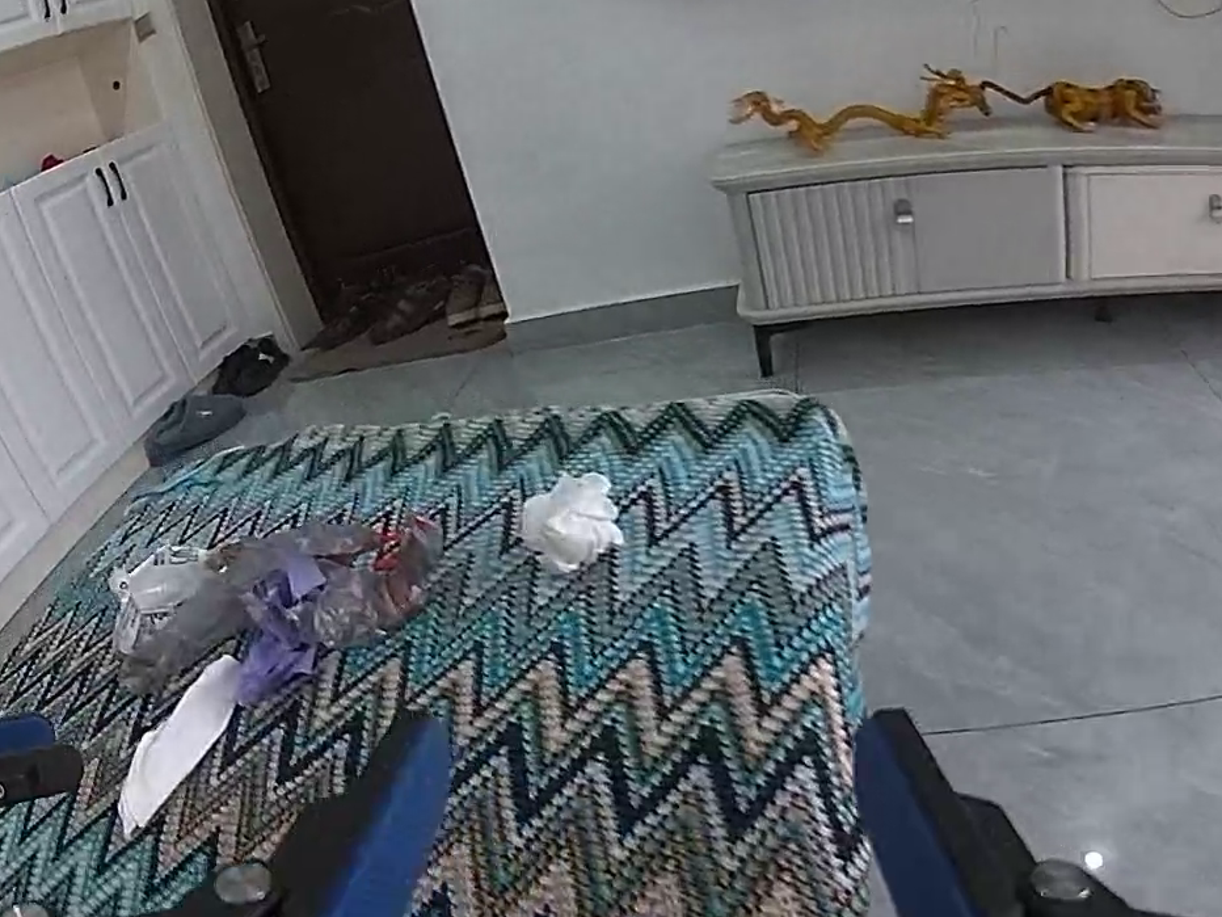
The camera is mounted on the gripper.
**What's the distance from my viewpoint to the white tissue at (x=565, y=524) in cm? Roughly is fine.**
40 cm

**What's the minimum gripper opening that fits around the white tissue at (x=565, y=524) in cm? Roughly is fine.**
5 cm

